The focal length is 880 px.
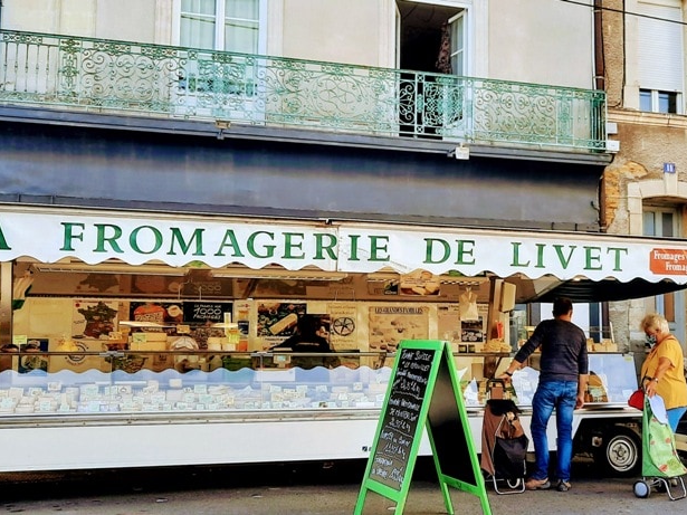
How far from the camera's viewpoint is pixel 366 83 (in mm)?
12463

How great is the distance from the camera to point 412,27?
14167 millimetres

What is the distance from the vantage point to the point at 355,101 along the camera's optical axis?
12380 mm

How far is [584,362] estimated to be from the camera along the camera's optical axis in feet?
26.5

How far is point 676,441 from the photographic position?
821 cm

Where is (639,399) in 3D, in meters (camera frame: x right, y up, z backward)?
(2.93, -1.41, -8.58)

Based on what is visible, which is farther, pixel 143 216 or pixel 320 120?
pixel 320 120

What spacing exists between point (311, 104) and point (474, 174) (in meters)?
2.57

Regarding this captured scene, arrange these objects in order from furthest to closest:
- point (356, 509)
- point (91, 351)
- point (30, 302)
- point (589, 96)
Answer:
1. point (589, 96)
2. point (30, 302)
3. point (91, 351)
4. point (356, 509)

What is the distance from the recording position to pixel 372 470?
6.74m

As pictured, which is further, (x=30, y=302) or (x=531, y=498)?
(x=30, y=302)

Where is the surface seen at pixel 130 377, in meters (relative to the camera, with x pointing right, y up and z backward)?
(-1.90, -1.07, -8.08)

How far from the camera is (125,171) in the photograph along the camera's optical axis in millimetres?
11605

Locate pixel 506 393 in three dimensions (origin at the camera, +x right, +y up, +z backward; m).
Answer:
(1.61, -1.35, -8.65)

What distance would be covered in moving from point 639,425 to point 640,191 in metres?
5.81

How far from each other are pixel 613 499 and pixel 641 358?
6.48 m

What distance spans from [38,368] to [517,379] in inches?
177

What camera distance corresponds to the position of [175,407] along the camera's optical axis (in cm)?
801

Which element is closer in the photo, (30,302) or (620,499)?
(620,499)

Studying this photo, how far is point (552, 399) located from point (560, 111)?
638 centimetres

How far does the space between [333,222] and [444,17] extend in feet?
23.6

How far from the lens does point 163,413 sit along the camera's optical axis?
25.7 ft

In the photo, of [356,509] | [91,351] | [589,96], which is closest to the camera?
[356,509]
